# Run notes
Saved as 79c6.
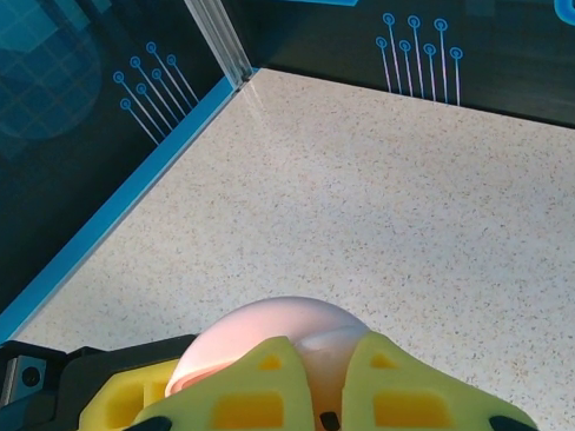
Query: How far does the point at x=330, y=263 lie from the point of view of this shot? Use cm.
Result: 55.4 cm
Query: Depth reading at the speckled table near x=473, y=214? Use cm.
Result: 52.5 cm
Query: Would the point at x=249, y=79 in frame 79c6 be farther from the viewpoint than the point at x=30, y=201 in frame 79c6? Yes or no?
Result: yes
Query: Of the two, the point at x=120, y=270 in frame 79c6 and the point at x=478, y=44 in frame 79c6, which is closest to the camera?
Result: the point at x=478, y=44 in frame 79c6
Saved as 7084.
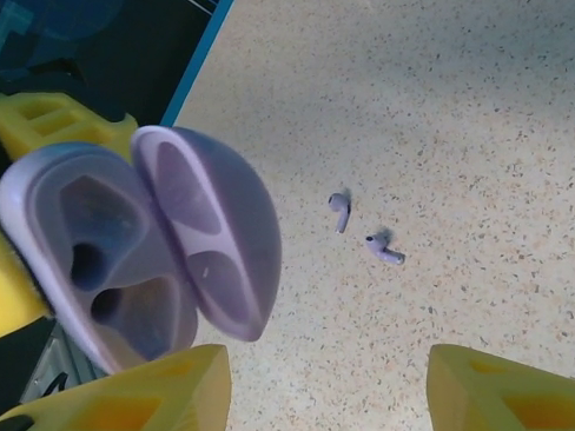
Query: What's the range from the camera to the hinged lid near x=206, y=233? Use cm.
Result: 9.3 cm
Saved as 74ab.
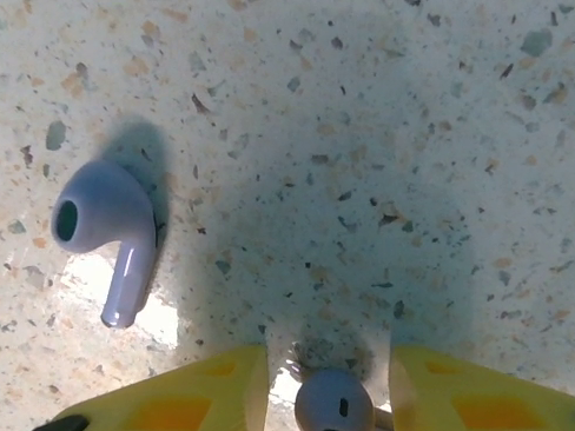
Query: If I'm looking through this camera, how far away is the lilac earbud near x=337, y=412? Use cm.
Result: 8.4 cm
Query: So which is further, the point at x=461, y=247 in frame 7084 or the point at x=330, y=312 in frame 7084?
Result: the point at x=330, y=312 in frame 7084
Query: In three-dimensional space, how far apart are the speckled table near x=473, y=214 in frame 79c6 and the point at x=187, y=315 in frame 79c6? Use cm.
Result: 36.3 cm
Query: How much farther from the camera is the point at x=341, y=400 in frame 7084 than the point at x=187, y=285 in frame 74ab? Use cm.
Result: 23.8 cm
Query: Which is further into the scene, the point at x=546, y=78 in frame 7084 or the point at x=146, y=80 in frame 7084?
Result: the point at x=146, y=80 in frame 7084
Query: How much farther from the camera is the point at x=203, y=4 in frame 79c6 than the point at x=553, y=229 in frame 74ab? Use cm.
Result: 68.4 cm
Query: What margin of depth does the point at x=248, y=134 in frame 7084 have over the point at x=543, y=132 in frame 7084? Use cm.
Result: 26.1 cm
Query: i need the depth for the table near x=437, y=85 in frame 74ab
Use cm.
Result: 7.7 cm
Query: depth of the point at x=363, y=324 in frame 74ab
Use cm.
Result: 9.1 cm
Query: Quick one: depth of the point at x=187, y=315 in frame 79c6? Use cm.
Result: 58.0 cm
